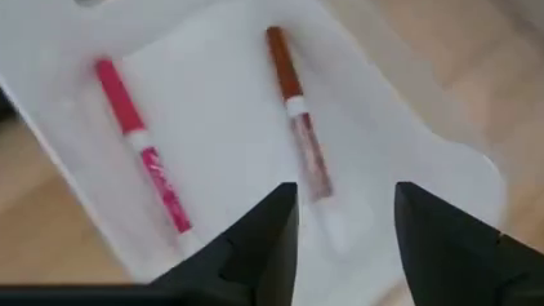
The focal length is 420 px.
the spot at pixel 348,235 observed depth: 23 cm
the spot at pixel 123,38 depth: 23 cm
sensor-to-spot at pixel 520,141 distance: 25 cm
the spot at pixel 499,191 distance from lens: 16 cm
